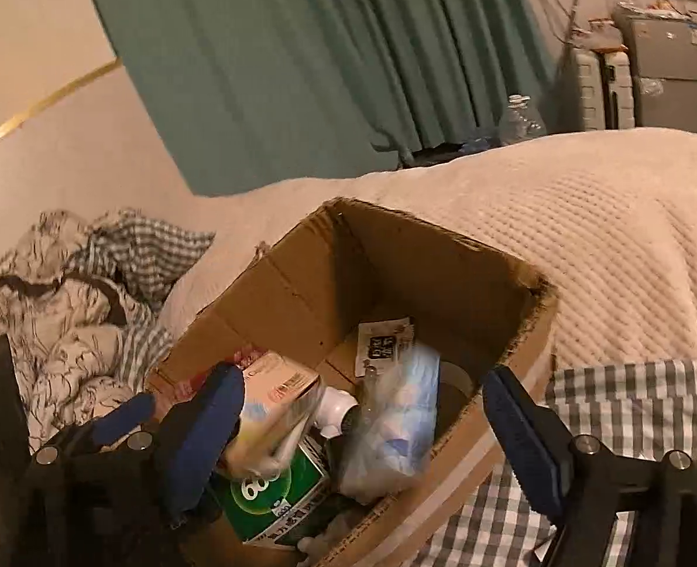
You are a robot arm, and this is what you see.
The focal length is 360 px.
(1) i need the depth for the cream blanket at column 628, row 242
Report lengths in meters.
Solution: 0.265 m
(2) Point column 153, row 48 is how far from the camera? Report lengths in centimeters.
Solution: 75.9 cm
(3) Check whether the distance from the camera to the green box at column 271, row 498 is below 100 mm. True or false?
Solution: false
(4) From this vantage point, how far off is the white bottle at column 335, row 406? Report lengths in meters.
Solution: 0.302 m
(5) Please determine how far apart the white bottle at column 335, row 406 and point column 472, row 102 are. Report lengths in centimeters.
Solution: 218.2 cm
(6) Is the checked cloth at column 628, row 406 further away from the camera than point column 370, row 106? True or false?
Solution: false
